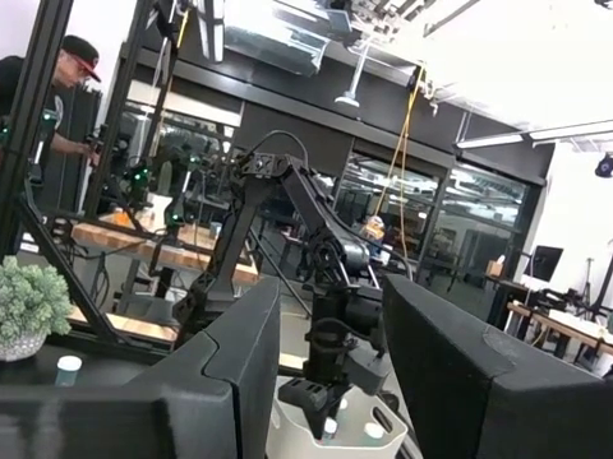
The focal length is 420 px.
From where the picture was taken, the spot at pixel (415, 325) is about 0.08m away.
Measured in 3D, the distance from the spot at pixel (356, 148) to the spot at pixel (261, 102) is 1.22m.
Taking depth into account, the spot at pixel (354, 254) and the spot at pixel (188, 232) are 1.66m apart.
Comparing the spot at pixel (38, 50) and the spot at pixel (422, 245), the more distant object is the spot at pixel (422, 245).
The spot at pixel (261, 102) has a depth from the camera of 4.66m.
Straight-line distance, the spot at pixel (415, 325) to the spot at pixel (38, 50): 0.79m.
